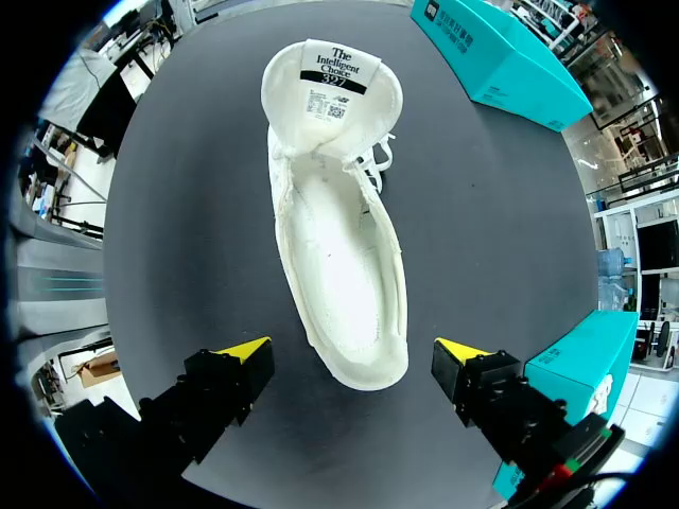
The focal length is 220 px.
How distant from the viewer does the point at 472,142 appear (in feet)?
0.836

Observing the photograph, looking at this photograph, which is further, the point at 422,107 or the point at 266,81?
the point at 422,107

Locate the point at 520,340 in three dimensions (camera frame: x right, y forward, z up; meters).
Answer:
(0.240, 0.241, -0.115)

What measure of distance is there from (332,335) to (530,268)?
0.944 ft

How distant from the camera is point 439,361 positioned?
9.9 centimetres

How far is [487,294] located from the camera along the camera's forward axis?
24.0cm

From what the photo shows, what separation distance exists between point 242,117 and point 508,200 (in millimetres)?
388

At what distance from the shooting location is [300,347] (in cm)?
21.6

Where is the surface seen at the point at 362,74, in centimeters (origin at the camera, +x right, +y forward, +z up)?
(0.4, 8.0, 9.0)

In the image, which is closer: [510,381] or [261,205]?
[510,381]

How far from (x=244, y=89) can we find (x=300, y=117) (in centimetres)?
24.5

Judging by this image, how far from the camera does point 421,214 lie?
9.38 inches

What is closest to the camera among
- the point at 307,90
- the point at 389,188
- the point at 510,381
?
the point at 510,381

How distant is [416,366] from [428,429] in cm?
10.8

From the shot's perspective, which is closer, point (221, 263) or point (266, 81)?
point (266, 81)

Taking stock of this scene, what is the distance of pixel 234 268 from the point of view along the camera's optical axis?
0.707ft

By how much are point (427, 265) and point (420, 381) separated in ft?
0.445

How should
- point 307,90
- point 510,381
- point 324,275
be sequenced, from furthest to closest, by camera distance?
point 324,275, point 307,90, point 510,381

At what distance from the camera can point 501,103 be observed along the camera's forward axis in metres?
0.251

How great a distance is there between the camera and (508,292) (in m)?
0.243

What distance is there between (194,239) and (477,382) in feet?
0.935

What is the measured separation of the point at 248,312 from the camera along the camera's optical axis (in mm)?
214

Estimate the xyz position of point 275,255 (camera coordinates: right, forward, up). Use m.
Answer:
(-0.082, 0.221, 0.006)
